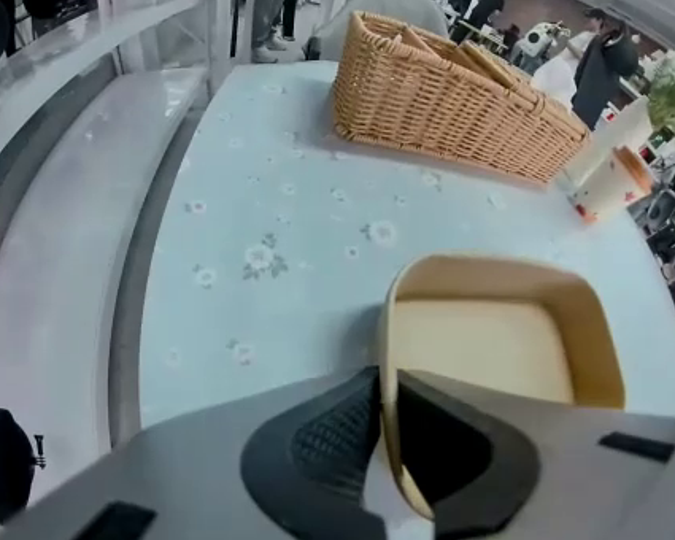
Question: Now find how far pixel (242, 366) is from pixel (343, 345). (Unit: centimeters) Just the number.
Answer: 5.1

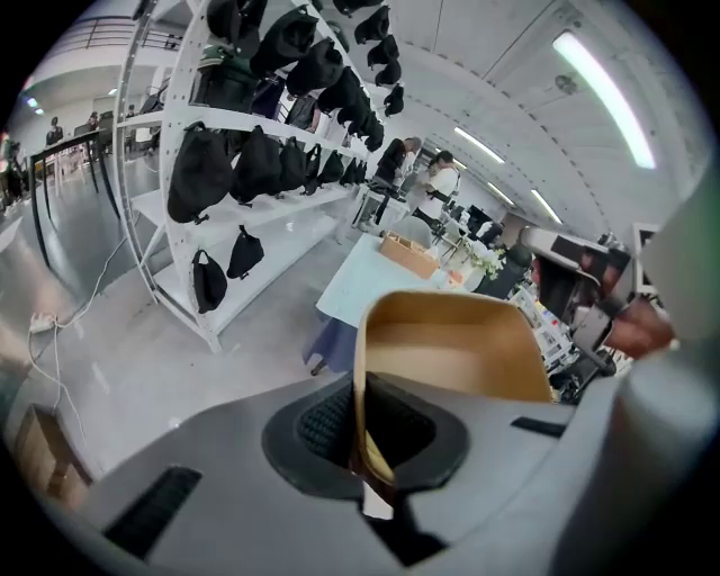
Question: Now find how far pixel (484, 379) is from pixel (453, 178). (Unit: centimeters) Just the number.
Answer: 226.1

